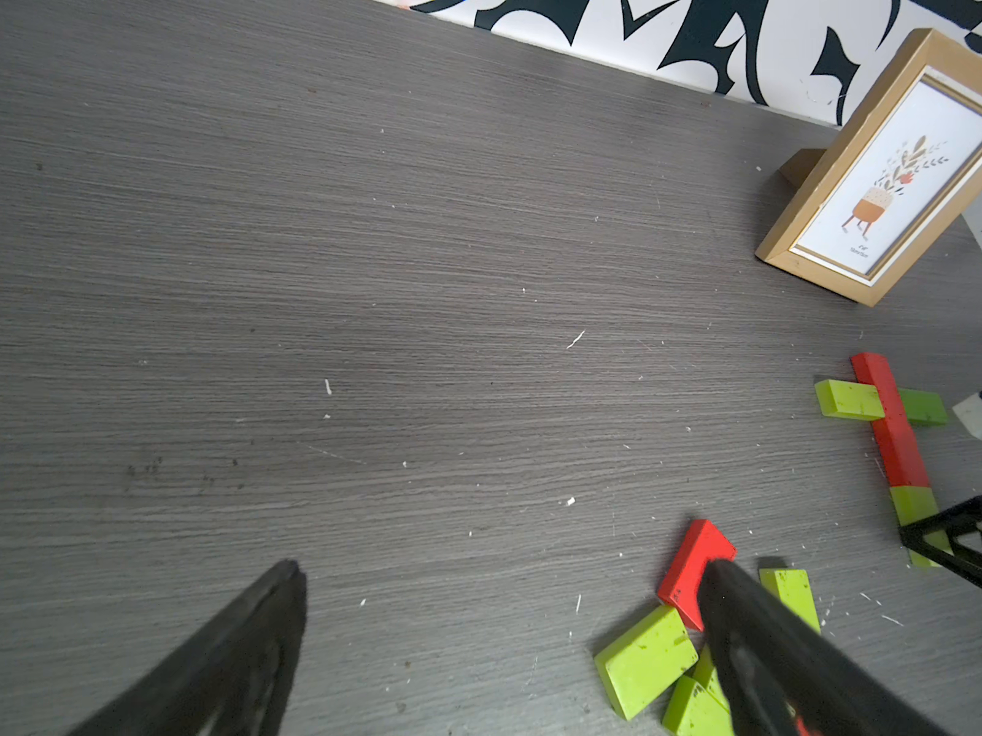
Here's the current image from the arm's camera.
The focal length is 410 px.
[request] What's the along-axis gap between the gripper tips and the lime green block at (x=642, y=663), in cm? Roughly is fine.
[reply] 8
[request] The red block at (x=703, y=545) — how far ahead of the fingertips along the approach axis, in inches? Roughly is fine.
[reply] 5
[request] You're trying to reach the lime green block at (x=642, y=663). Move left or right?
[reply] right
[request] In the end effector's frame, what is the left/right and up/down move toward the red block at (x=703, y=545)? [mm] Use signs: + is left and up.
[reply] [-142, -149]
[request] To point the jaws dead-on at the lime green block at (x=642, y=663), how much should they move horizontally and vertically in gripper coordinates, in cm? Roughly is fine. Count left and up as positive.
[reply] [-9, -18]
